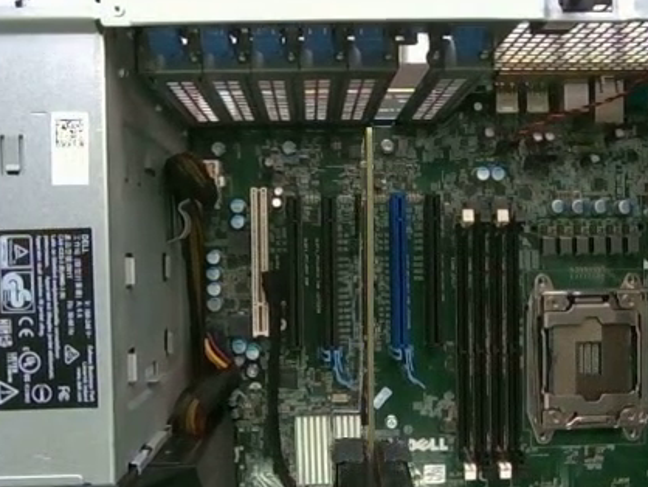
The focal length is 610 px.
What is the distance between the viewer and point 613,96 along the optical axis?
31.1 cm

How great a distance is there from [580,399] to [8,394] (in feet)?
1.01

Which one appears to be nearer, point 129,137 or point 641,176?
point 129,137

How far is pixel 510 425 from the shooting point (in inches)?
14.42

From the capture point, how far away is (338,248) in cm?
36.8

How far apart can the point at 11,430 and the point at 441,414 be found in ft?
0.79

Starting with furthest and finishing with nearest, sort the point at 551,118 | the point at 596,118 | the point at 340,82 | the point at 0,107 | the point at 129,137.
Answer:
the point at 551,118 > the point at 596,118 > the point at 340,82 > the point at 129,137 > the point at 0,107

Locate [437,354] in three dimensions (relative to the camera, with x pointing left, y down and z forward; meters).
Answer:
(-0.069, 0.067, 0.368)

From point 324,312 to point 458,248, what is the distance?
8.9 centimetres

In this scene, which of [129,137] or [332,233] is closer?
[129,137]

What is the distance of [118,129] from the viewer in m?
0.24

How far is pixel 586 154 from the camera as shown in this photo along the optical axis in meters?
0.37

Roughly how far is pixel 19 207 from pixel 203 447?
0.430 feet

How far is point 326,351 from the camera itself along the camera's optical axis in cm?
35.4

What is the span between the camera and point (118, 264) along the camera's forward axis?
0.765 ft

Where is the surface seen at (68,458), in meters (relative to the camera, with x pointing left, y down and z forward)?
(0.092, 0.078, 0.219)

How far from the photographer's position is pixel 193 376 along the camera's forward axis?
36.1cm

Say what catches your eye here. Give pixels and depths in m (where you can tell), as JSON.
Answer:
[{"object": "processor socket", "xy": [588, 362], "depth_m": 0.367}, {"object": "ram", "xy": [369, 300]}]
